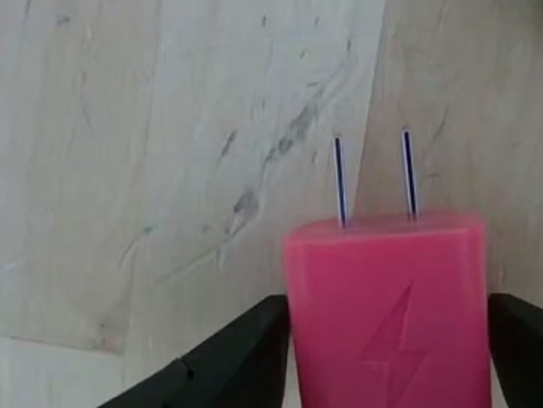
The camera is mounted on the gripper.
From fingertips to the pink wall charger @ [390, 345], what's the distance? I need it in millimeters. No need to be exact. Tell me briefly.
About 23 mm straight-line.
